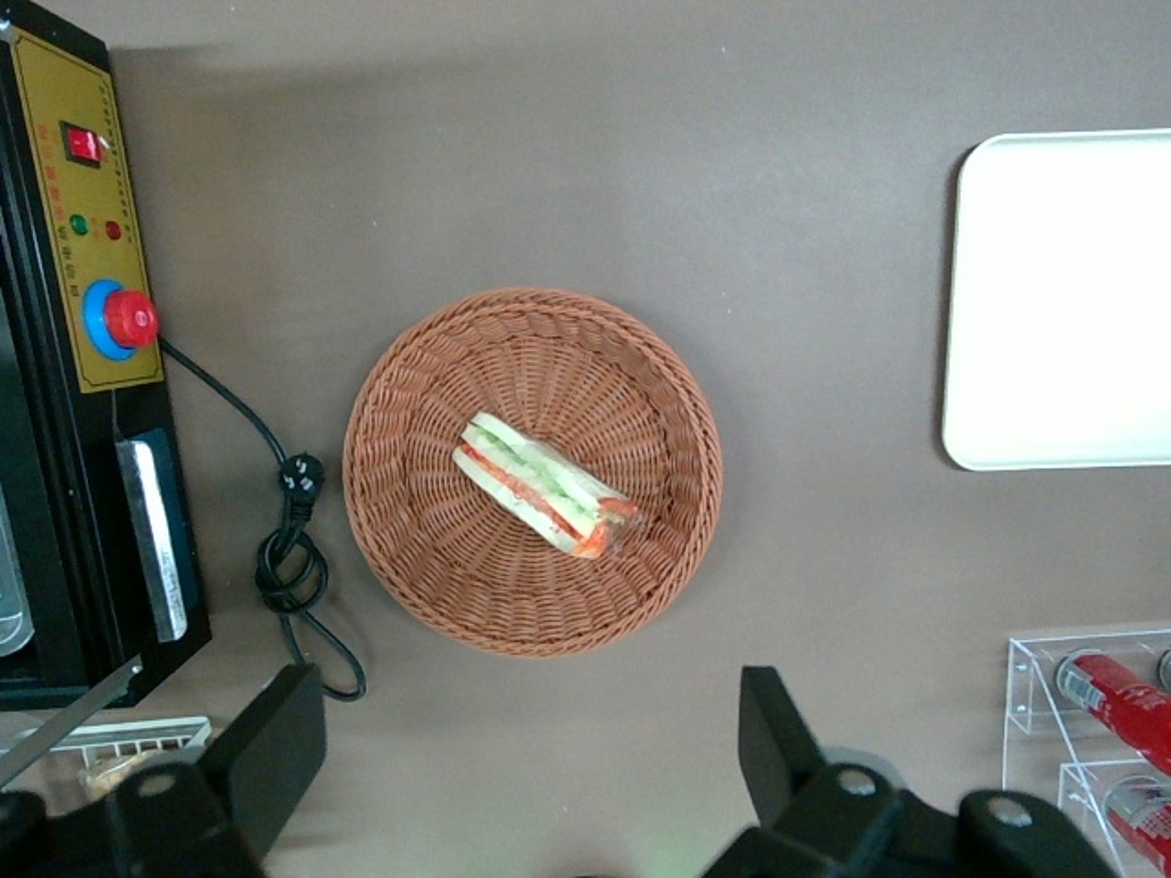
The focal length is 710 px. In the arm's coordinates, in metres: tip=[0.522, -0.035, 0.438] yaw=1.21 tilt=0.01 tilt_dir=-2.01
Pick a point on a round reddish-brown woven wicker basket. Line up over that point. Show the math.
Round reddish-brown woven wicker basket: pixel (558, 364)
Going straight down, the gripper lands at: (579, 428)
Error right in the picture: about -0.016 m
Error up in the picture: about 0.052 m
Picture right, in the arm's axes = (cos(yaw), sin(yaw)) = (cos(1.21), sin(1.21)) = (0.353, 0.936)
Picture up, in the arm's axes = (-sin(yaw), cos(yaw)) = (-0.936, 0.353)
Move = error right * picture right + error up * picture up = -0.016 * (0.353, 0.936) + 0.052 * (-0.936, 0.353) = (-0.054, 0.003) m
Goal = tip + move = (0.522, -0.035) + (-0.054, 0.003) = (0.468, -0.032) m
Distance to move = sqrt((-0.054)^2 + 0.003^2) = 0.054 m
Lined up already (within 0.02 m)? 0.054 >= 0.02, so no
